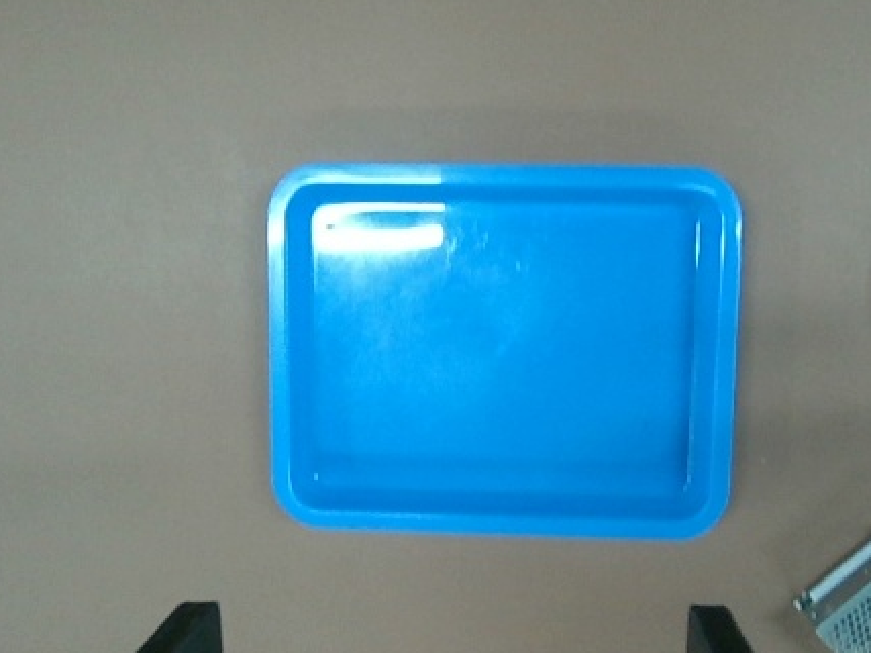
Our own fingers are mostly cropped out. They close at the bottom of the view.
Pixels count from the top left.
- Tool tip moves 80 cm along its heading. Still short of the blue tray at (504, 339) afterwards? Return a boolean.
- False
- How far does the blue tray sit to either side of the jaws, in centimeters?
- 1.0 cm to the right
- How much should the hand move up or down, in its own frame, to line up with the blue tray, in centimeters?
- 3.2 cm up
